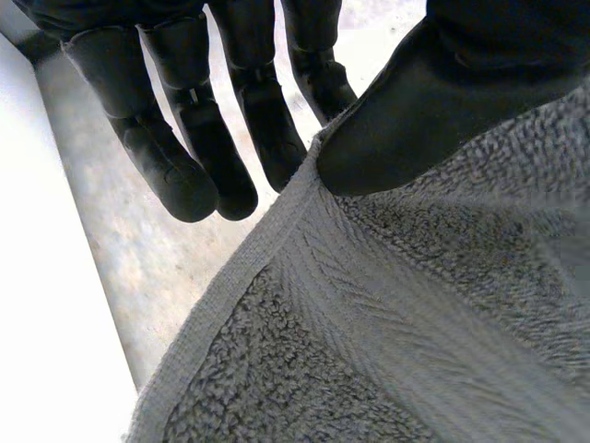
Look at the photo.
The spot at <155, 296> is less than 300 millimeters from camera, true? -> No
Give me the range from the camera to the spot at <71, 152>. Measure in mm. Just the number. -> 767
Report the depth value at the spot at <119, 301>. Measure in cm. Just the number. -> 66.3
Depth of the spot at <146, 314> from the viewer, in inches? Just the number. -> 25.7
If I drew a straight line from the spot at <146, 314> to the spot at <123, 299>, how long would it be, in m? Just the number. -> 0.054
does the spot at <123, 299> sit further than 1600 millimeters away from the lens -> No
